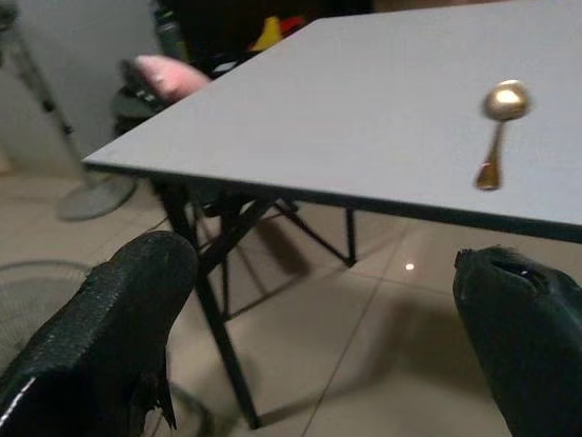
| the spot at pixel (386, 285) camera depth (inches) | 44.6 |
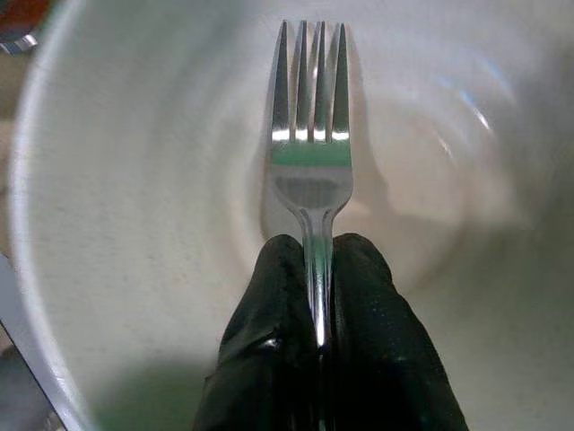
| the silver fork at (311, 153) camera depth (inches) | 4.6 |
